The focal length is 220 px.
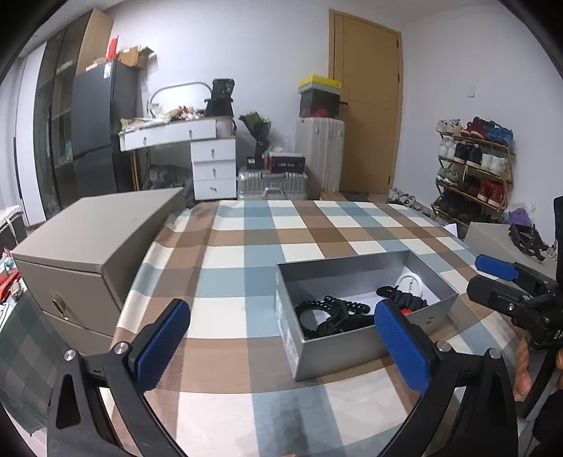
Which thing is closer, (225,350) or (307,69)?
(225,350)

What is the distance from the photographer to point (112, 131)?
115.3 cm

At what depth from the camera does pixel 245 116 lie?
155.6 centimetres

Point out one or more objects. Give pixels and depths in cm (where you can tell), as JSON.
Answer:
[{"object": "wooden door", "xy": [369, 88], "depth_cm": 172.0}, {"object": "checked tablecloth", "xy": [246, 253], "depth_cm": 34.7}, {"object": "dark fridge", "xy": [99, 130]}, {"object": "shoe rack", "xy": [475, 165]}, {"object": "open silver-grey box", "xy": [334, 348], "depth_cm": 14.5}, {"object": "white dresser", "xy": [211, 165], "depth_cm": 150.6}]

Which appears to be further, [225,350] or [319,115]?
[319,115]

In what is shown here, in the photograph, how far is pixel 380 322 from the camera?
9.8cm

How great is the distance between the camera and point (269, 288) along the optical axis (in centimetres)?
27.6

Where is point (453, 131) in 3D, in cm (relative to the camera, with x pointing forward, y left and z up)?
(105.6, -124.8, 79.6)

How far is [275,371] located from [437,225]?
1.942ft

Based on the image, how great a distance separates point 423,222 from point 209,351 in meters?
0.60

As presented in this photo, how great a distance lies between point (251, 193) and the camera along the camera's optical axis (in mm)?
1410

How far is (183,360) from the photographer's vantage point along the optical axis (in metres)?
0.17

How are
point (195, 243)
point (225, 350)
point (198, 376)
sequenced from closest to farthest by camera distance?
point (198, 376) → point (225, 350) → point (195, 243)

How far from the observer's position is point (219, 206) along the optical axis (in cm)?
50.8

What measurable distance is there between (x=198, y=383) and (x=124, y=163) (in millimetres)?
1959

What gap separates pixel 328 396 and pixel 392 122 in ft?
8.47

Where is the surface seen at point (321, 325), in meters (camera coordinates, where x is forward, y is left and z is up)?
(0.196, -0.038, -0.083)

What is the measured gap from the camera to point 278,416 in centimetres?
13.1
